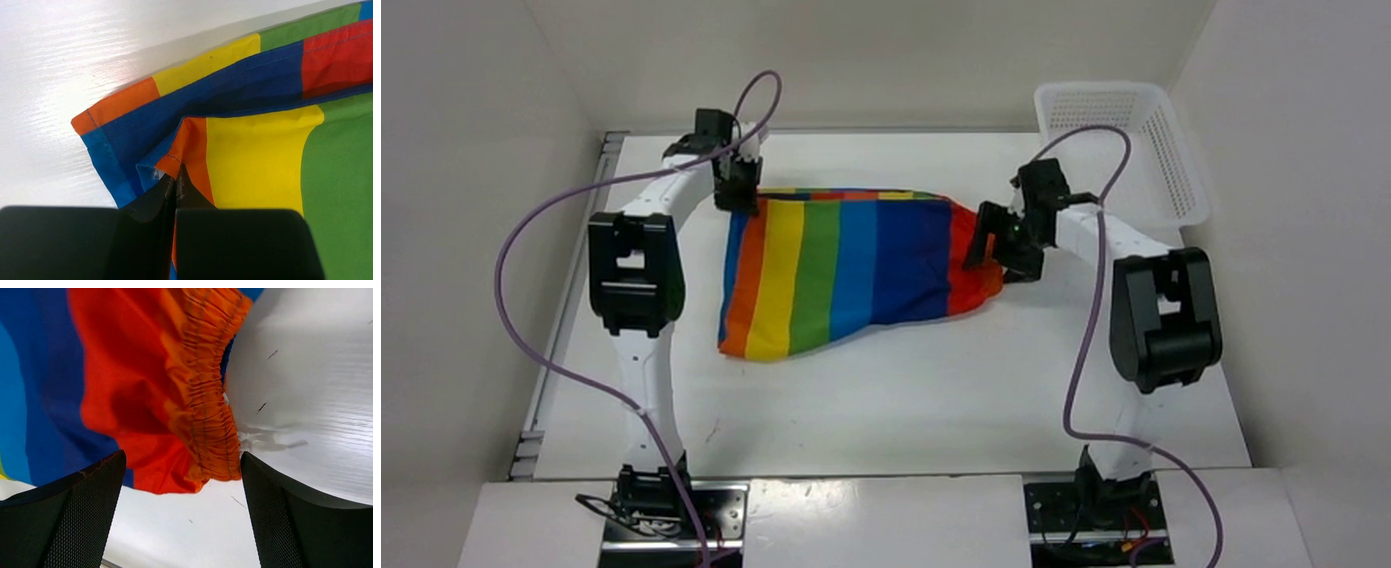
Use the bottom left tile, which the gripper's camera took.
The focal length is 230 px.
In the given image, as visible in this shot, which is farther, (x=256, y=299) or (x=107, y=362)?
(x=107, y=362)

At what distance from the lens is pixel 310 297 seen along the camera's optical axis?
11.7cm

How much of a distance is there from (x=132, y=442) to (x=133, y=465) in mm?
23

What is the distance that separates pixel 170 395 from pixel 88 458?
122mm

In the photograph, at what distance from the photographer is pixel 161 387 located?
0.479 ft

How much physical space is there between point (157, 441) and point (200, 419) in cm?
5.2

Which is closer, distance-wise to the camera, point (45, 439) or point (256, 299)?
point (256, 299)

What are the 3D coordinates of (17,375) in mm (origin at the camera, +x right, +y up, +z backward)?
(-161, 47, -209)

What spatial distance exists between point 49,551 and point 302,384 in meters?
0.146

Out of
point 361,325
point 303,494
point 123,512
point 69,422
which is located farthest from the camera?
point 123,512

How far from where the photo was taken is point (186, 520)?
25.8 cm

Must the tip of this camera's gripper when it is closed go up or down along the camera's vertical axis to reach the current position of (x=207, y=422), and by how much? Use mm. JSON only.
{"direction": "up", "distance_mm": 21}

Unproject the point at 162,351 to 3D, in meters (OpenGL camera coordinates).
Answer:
(-0.017, 0.044, -0.136)

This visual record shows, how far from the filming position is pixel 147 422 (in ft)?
0.555

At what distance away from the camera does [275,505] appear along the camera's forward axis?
0.087 m

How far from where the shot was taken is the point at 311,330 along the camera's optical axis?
0.123m

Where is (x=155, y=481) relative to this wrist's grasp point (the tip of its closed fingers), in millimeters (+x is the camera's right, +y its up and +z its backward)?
(-24, -26, -39)

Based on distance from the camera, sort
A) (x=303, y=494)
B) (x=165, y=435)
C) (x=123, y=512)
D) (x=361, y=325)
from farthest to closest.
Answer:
(x=123, y=512)
(x=165, y=435)
(x=361, y=325)
(x=303, y=494)

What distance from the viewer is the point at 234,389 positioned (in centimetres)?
15.8

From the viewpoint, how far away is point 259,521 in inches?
4.28

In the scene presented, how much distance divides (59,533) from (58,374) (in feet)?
0.508

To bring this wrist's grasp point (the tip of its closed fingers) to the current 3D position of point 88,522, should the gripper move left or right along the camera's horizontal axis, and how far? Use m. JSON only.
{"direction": "left", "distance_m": 0.038}

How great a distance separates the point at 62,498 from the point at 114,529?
310 mm

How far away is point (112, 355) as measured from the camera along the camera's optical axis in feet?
0.500

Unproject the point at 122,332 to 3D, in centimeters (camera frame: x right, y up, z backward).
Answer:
(-4.5, 6.0, -14.6)

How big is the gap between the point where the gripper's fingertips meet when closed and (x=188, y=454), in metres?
0.018

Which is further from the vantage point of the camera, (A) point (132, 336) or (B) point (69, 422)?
(B) point (69, 422)
